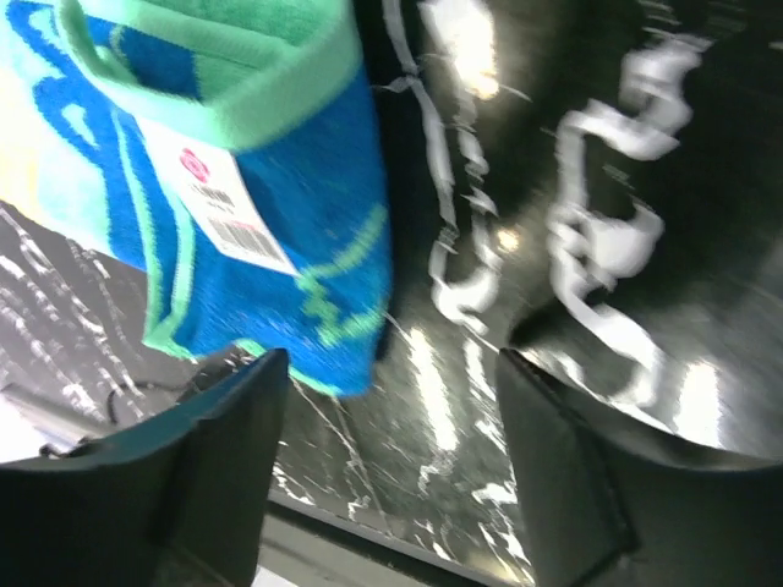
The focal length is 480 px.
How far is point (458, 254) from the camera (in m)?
0.141
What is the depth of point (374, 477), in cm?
25.1
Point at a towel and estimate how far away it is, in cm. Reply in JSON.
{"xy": [253, 80], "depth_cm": 9.0}
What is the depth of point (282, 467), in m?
0.305
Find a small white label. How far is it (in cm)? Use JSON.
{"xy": [202, 171], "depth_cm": 11.0}
